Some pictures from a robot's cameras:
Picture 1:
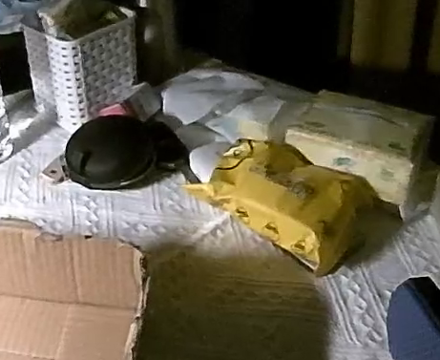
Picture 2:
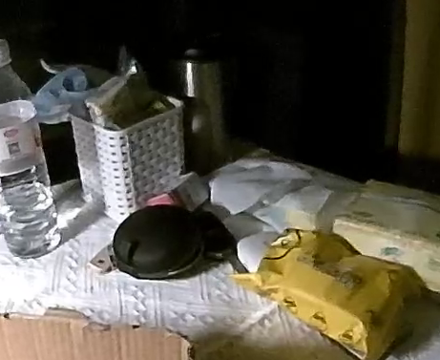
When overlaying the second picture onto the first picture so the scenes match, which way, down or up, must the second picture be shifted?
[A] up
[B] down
A

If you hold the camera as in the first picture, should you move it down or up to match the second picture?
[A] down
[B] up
B

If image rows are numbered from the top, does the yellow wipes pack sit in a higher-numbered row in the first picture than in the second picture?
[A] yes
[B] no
B

